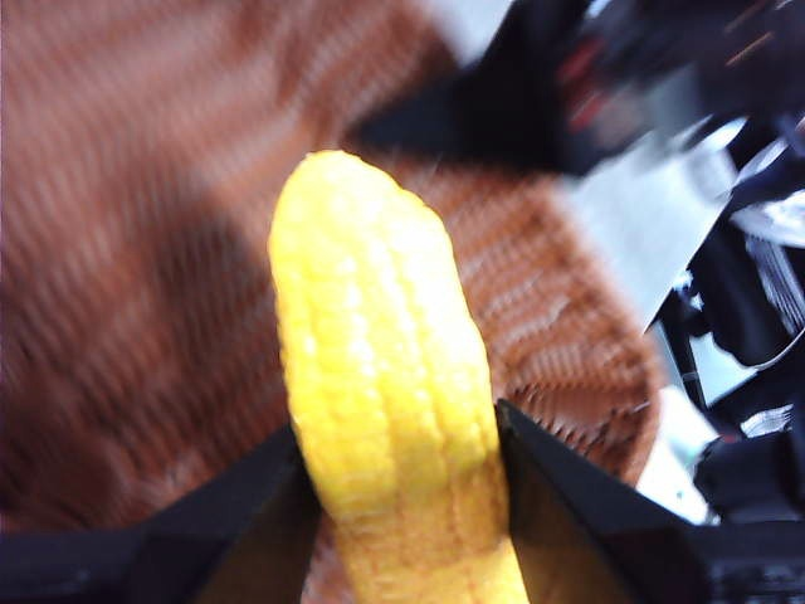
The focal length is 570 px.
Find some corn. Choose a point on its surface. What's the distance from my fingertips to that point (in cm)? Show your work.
Where the fingertips would meet: at (411, 418), depth ≈ 13.3 cm
Corn: at (385, 391), depth ≈ 11.4 cm
Forward = object depth - fingertip depth = 11.4 - 13.3 = -1.9 cm
Right of the fingertips ≈ -0.5 cm
Down from the fingertips ≈ -0.9 cm
Straight-line distance = sqrt(forward^2 + right^2 + down^2) = sqrt((-1.9)^2 + (-0.5)^2 + (-0.9)^2) = 2.2 cm
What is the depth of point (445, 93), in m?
0.225
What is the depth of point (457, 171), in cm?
28.1
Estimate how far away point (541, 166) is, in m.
0.224
